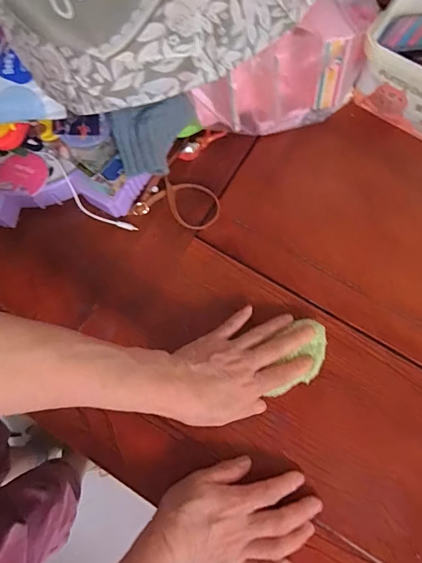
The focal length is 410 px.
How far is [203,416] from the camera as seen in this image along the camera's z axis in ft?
1.26

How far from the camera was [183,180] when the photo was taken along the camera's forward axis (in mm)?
488

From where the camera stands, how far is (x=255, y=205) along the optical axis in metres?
0.49

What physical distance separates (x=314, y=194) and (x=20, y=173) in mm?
349

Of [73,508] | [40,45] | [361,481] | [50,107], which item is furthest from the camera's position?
[73,508]

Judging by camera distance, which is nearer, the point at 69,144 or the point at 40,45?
the point at 40,45

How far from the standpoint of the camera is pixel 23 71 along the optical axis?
1.269ft

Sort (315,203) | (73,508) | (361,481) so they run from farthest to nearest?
(73,508) > (315,203) > (361,481)

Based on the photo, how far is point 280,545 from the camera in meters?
0.40

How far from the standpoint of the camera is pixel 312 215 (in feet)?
1.60

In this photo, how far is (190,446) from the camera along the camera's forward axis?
17.25 inches

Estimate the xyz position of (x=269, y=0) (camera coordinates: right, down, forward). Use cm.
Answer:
(5.2, -25.2, 34.3)

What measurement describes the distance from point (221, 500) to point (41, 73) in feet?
1.42

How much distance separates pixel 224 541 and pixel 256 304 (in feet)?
0.74

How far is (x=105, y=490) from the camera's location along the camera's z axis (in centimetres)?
115.8

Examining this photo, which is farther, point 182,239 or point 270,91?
point 182,239

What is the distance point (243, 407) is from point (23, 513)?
39.8cm

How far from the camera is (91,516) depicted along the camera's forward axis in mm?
1114

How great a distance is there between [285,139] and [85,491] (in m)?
1.08

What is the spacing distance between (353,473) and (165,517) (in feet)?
0.64

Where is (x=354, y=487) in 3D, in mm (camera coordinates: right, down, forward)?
(148, 208, 438)

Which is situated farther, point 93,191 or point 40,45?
point 93,191

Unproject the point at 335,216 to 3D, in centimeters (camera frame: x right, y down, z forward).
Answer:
(15.1, -8.1, 48.8)
